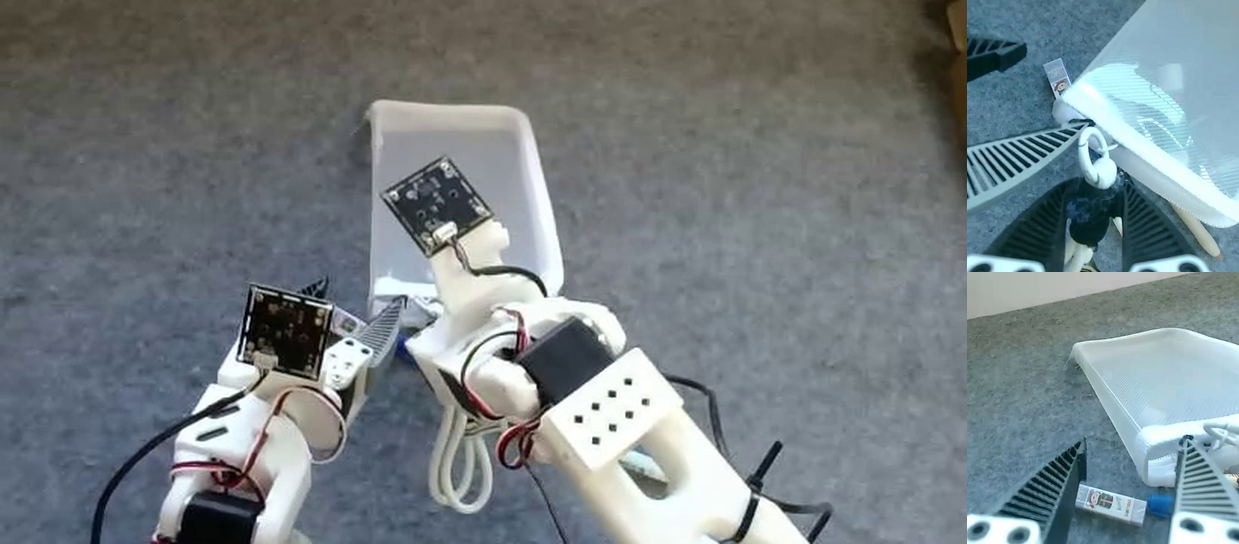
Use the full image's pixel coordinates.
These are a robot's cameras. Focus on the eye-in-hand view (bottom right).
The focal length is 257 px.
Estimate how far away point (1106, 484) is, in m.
0.212
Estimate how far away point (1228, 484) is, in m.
0.096
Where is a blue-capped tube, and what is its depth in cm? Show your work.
Location: (1160, 505)
Opposite edges: (1158, 515), (1161, 494)
Apparent size = √((1161 − 1158)² + (515 − 494)²) = 21 px
Physical size ≈ 1.5 cm
Depth = focal length × physical size ÷ apparent size = 257 × 1.5 ÷ 21 = 18.4 cm
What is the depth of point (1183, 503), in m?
0.089
